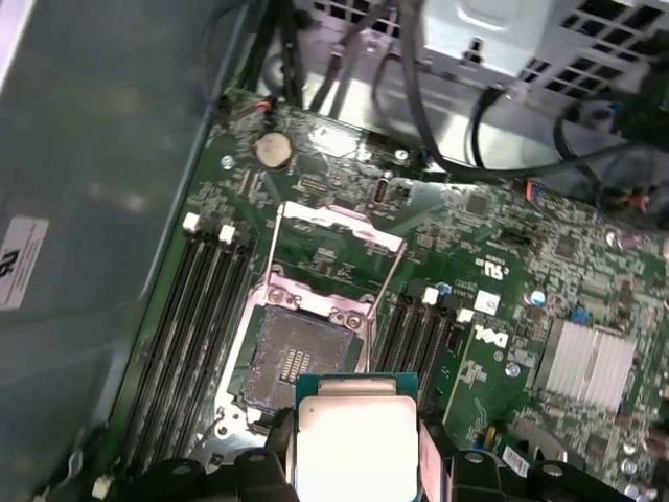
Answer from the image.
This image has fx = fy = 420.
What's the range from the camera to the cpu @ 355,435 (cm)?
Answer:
Looks like 14.6 cm.
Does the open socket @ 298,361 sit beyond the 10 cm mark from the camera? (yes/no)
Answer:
Yes
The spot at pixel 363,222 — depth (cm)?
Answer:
I'd estimate 24.3 cm.
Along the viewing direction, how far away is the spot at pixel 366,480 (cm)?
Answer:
The depth is 14.5 cm.
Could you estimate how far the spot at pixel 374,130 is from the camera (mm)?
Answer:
Approximately 259 mm.
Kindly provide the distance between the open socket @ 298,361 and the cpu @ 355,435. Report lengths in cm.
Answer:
roughly 9.3 cm
